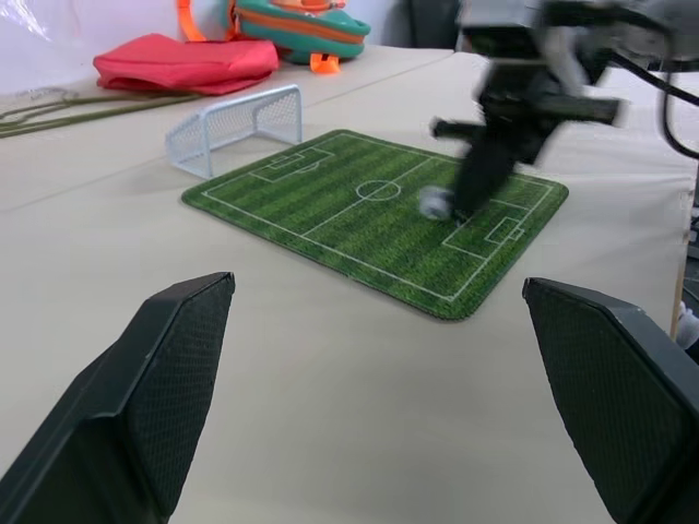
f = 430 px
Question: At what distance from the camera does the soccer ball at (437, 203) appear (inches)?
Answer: 11.4in

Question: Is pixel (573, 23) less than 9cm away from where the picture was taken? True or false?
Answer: false

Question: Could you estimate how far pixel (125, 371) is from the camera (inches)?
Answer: 2.4in

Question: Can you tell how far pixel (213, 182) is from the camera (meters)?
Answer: 0.340m

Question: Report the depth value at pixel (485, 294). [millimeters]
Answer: 220mm

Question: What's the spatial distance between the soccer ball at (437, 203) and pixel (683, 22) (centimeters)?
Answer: 17.5cm

